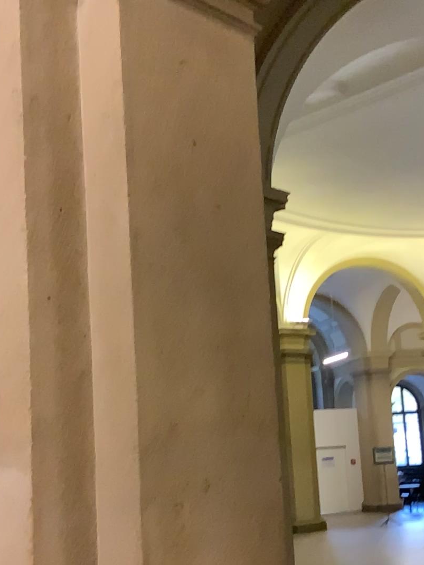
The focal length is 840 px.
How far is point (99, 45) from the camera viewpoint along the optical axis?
2353 mm

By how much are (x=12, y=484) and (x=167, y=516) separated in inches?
16.1

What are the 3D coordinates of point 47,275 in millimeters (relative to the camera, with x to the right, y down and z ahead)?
(-422, -18, 2215)

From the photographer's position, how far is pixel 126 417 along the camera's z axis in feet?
7.13

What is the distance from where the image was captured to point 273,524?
2.34m

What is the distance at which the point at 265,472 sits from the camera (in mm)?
2345

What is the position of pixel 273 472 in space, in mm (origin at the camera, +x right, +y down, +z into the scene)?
(175, 543, 2364)

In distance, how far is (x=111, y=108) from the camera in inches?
91.2

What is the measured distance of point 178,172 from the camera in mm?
2347

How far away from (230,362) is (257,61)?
3.27ft

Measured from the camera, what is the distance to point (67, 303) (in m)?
2.21

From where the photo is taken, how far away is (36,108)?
7.57 ft

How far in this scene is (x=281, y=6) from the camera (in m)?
2.76

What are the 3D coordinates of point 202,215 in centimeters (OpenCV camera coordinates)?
(-3, -19, 239)
